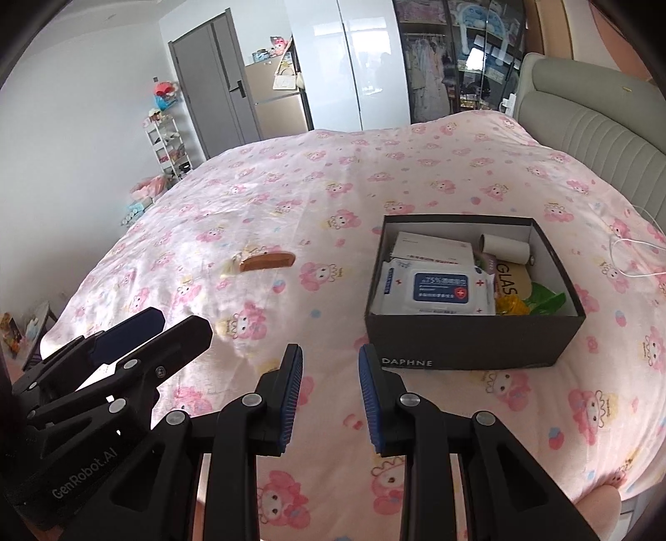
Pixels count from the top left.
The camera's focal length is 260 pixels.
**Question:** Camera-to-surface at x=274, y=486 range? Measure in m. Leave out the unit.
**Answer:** 0.24

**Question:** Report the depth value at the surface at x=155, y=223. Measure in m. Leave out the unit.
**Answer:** 0.88

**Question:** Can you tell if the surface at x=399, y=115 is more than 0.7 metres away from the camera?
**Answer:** yes

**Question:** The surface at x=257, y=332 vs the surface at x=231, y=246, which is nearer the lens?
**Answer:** surface at x=257, y=332

